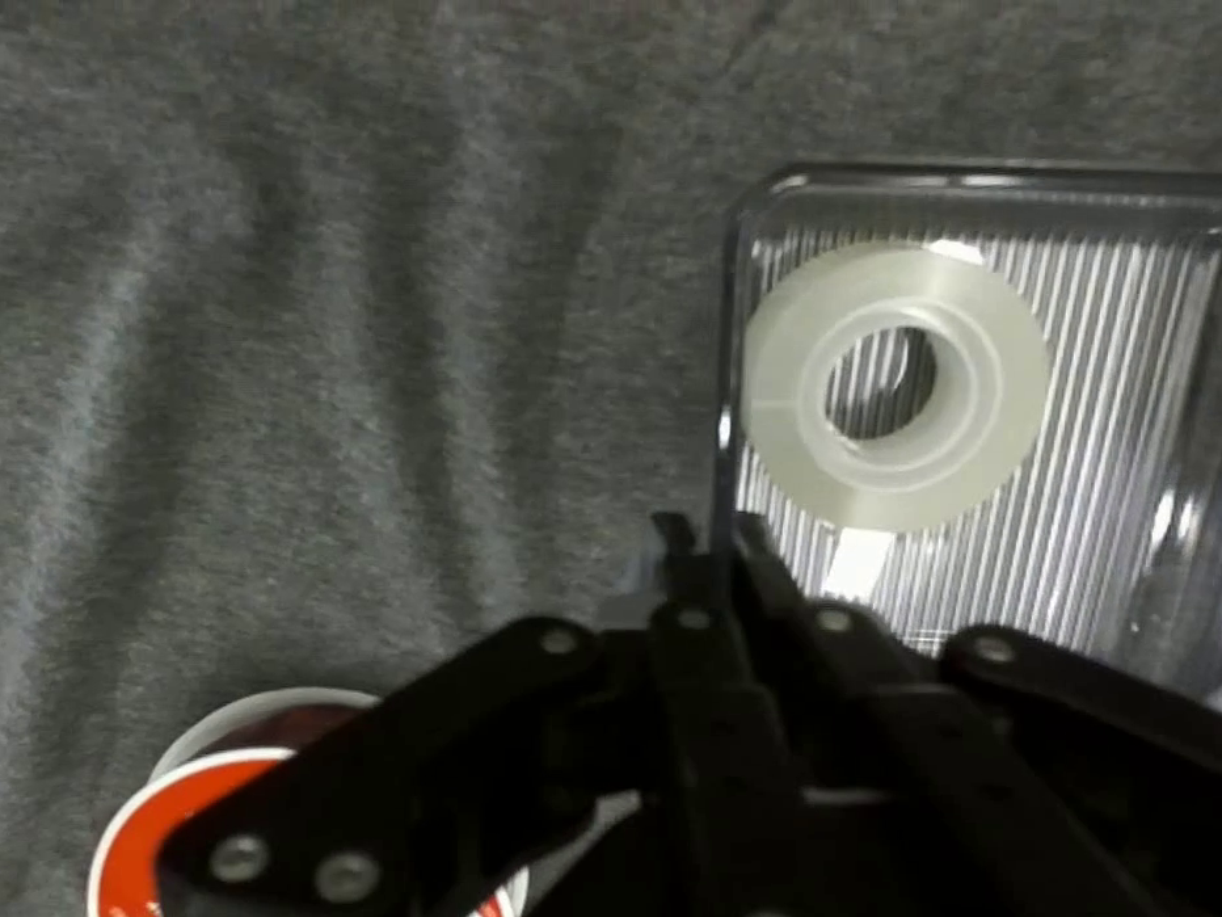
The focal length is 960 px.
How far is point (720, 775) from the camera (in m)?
0.090
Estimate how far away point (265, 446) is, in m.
0.212
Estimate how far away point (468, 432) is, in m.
0.208
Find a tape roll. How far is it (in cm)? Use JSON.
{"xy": [900, 480], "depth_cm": 20.2}
